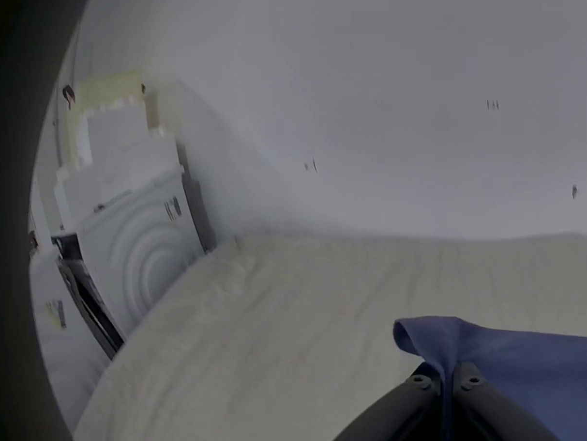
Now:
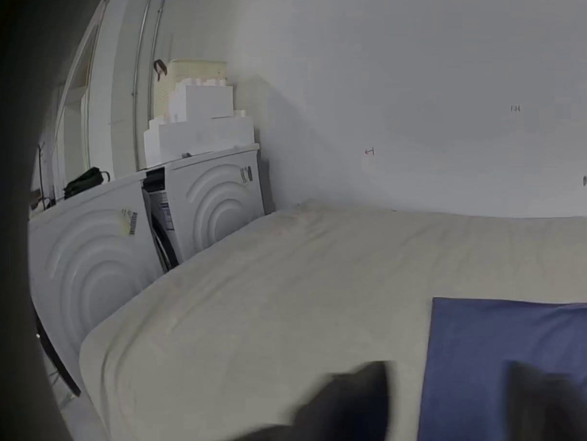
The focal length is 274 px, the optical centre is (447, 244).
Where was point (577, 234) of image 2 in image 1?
[568, 267]
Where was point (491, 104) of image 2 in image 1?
[461, 101]
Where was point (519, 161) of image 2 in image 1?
[497, 171]
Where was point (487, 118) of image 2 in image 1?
[455, 119]
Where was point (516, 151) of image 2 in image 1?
[493, 160]
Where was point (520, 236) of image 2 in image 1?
[503, 280]
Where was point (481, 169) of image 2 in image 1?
[450, 183]
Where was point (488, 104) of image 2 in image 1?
[457, 101]
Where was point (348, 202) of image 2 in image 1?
[292, 228]
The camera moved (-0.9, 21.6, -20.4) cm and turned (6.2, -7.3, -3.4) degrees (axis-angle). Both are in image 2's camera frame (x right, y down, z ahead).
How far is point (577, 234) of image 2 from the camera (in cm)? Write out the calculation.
Match in image 1: (568, 267)
Lens distortion: too large to triangulate
Depth by eye ≈ 94.2 cm
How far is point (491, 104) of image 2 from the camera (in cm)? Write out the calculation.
Match in image 1: (461, 101)
Lens distortion: too large to triangulate
Depth by eye ≈ 103.9 cm
